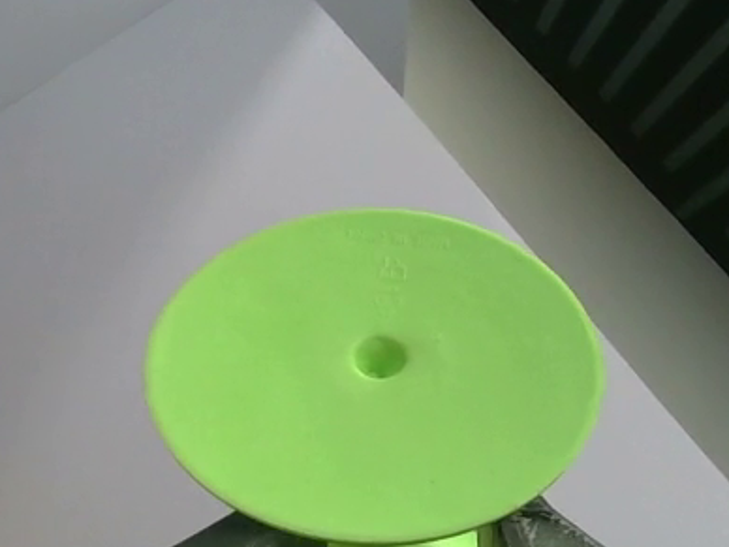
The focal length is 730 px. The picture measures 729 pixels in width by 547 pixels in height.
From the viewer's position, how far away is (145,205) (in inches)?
32.08

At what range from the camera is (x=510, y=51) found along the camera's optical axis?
8.184 feet

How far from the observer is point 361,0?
1.19m

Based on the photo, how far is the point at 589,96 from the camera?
238.2cm

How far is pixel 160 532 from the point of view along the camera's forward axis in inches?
28.26

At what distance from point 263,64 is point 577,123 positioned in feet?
5.88

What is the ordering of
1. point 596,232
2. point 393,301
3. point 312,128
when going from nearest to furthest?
1. point 393,301
2. point 312,128
3. point 596,232

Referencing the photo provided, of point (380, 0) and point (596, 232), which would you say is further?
point (596, 232)

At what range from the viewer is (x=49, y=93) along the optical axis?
84.5cm

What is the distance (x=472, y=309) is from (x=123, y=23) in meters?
0.84

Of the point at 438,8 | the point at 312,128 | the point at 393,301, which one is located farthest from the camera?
the point at 438,8

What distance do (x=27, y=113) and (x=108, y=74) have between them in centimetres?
9.4

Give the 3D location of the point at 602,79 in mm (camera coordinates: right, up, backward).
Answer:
(751, 609, -2295)

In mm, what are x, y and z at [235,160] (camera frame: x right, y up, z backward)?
(-139, 122, -836)

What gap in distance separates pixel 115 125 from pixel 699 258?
204.1 cm

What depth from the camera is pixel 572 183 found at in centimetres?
236.4

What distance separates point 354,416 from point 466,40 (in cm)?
252.9

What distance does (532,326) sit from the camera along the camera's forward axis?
117mm

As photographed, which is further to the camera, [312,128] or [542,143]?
[542,143]

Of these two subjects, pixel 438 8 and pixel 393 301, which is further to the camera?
pixel 438 8

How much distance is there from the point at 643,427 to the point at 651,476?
0.06 metres

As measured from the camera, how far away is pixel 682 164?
2.22 meters

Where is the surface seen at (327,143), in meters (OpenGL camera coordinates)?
(-0.039, 0.144, -0.850)
